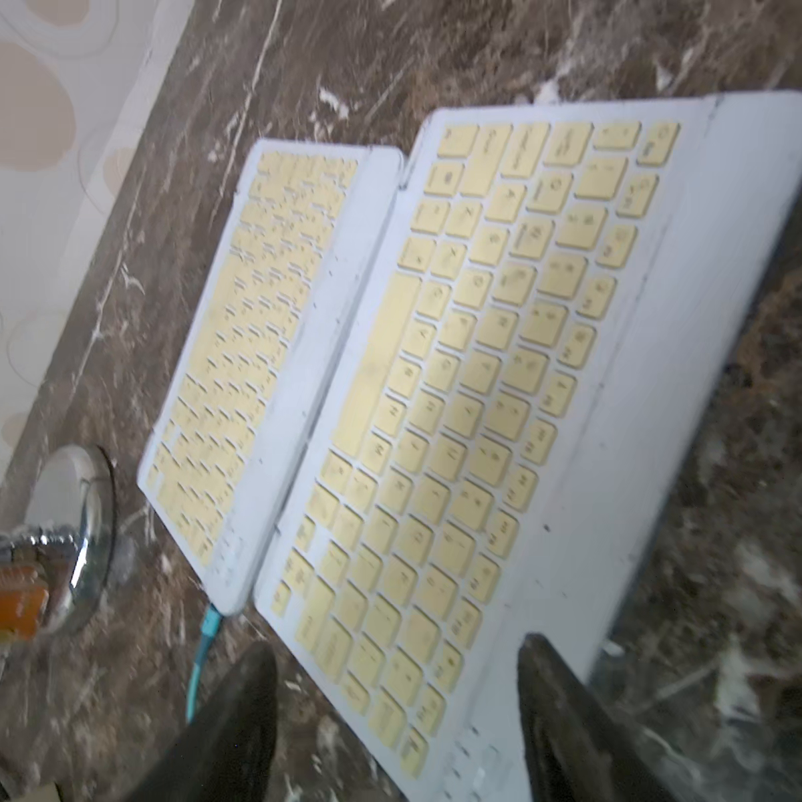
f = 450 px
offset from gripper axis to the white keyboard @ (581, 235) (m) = right: 0.064, up: 0.065
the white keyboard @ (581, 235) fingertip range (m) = 0.139
